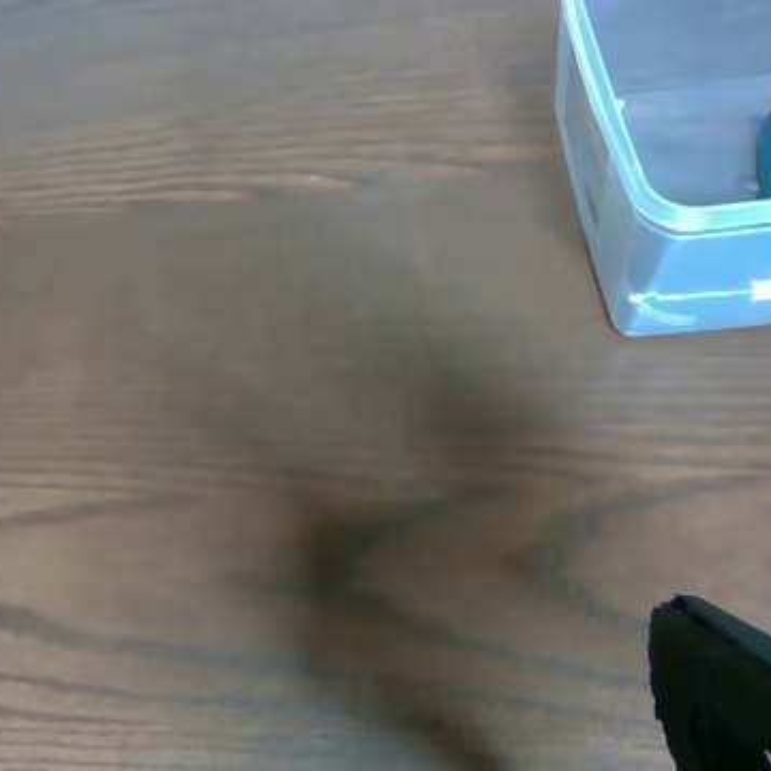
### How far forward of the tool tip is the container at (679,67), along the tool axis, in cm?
34.9 cm

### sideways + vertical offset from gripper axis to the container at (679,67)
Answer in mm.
201 mm right and 62 mm up

